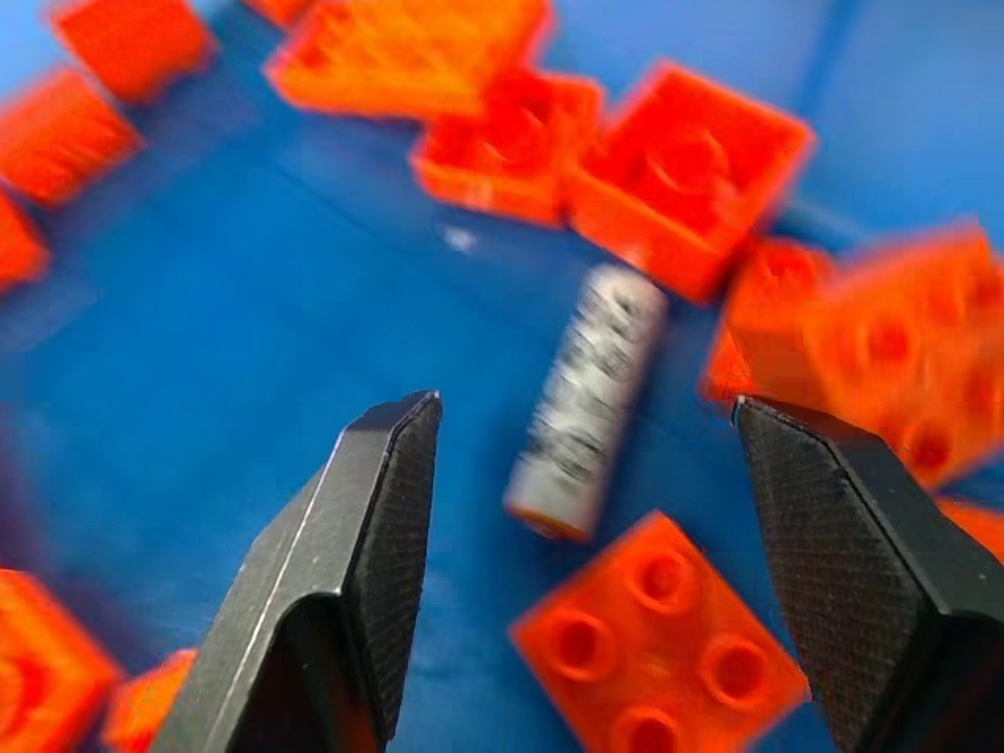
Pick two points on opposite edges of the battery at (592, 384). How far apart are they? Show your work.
True size: about 5.7 cm
Edge pixels: (542, 534), (632, 270)
Apparent size = sqrt((632 - 542)^2 + (534 - 270)^2) = 279 px
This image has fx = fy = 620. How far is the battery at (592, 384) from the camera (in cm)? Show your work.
Distance from the camera = focal length * true size / apparent size = 620 * 5.7 / 279 = 12.7 cm
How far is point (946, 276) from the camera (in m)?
0.093
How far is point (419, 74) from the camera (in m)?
0.136
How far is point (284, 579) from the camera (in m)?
0.061
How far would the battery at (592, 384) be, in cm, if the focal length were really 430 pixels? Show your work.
Distance from the camera = focal length * true size / apparent size = 430 * 5.7 / 279 = 8.8 cm
